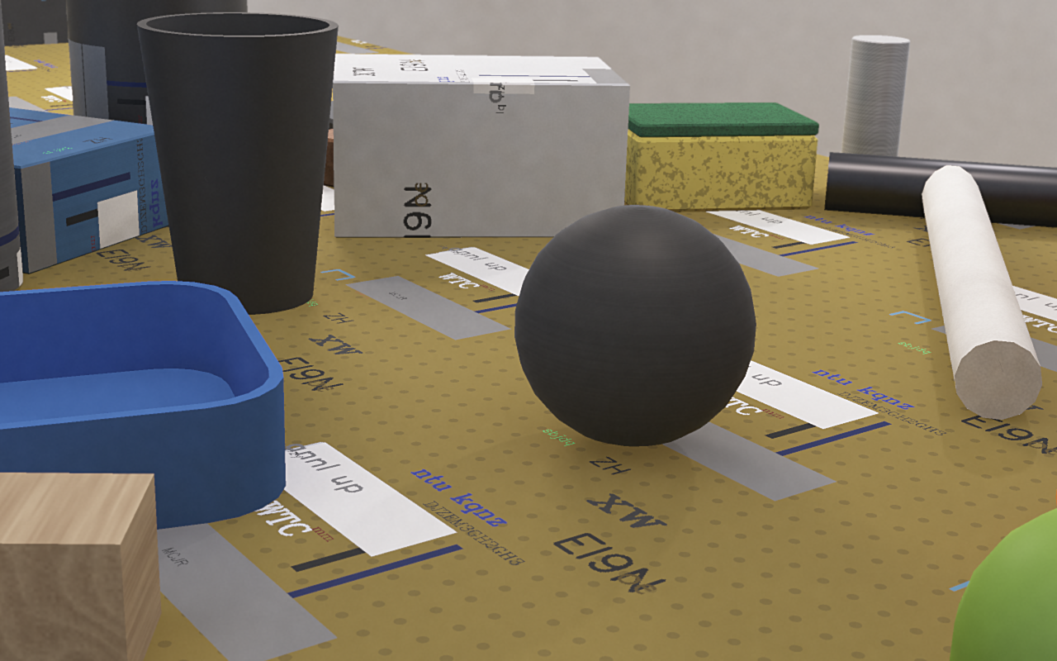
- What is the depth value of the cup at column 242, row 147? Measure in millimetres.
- 499 millimetres
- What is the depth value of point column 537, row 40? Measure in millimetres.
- 3640 millimetres
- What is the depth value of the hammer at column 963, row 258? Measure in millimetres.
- 531 millimetres
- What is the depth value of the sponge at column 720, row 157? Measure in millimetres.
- 680 millimetres
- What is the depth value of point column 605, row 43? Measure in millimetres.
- 3585 millimetres
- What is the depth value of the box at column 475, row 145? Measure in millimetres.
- 620 millimetres
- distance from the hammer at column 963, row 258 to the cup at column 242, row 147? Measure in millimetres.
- 254 millimetres
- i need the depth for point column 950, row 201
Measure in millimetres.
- 615 millimetres
